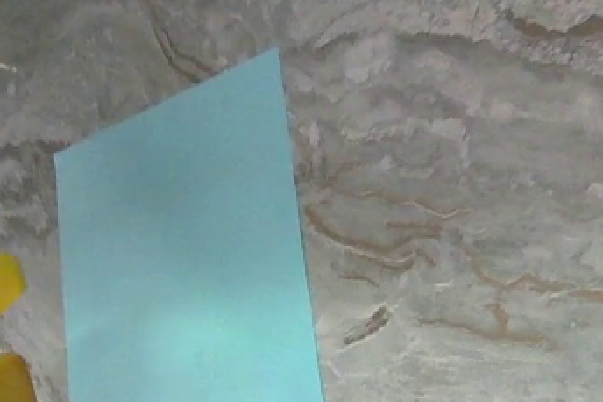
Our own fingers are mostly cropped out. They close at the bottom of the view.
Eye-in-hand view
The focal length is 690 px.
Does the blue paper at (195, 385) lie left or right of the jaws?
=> Left
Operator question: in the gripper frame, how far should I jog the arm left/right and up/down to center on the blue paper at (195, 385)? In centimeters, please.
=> Left 7.3 centimeters; down 15.7 centimeters
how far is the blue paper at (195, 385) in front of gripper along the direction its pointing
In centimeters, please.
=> Approx. 15.0 centimeters
